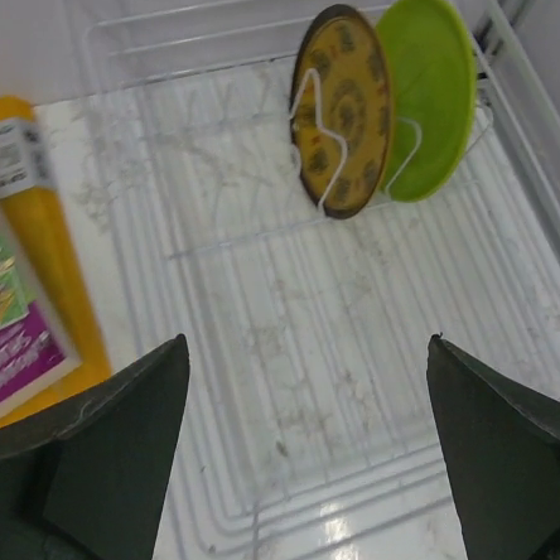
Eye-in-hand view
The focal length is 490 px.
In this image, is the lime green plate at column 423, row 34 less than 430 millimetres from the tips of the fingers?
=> Yep
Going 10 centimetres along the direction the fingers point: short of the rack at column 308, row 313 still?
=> Yep
